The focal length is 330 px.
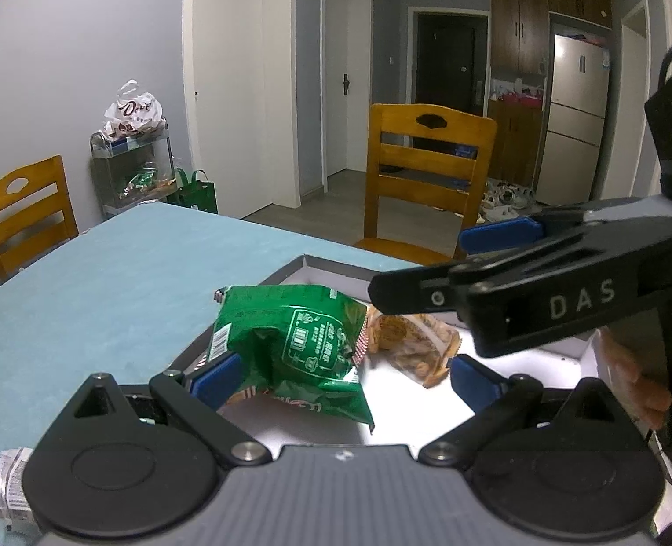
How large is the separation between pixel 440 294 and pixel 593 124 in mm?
3492

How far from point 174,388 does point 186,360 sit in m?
0.135

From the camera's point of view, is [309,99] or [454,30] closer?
[309,99]

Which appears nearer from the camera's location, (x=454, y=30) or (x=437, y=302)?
(x=437, y=302)

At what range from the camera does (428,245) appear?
2.005 meters

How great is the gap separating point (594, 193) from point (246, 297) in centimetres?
359.8

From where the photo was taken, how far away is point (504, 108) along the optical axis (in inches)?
110.55

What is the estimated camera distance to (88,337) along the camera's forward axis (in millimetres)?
266

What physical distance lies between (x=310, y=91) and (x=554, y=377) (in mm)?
2530

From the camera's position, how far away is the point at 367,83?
9.574ft

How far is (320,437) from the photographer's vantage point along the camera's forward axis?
191 millimetres

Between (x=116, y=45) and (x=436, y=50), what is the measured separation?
354.7 cm

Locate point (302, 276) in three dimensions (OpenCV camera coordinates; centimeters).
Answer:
(-3.3, 0.3, 32.5)

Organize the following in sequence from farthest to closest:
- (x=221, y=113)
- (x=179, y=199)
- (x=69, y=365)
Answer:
(x=221, y=113) > (x=179, y=199) > (x=69, y=365)

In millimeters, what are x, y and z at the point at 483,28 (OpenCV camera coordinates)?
(1713, -2876, 2704)

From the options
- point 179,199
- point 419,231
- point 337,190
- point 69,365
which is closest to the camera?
point 69,365

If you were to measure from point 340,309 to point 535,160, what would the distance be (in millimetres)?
3582

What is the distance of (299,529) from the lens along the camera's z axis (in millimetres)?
40

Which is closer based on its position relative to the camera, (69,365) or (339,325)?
(339,325)

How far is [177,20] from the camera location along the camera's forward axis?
1.122 metres

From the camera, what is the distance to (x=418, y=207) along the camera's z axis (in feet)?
8.437

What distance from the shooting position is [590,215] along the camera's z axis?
0.135 metres

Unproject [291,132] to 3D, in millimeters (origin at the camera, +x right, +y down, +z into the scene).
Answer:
(-321, -1015, 2171)
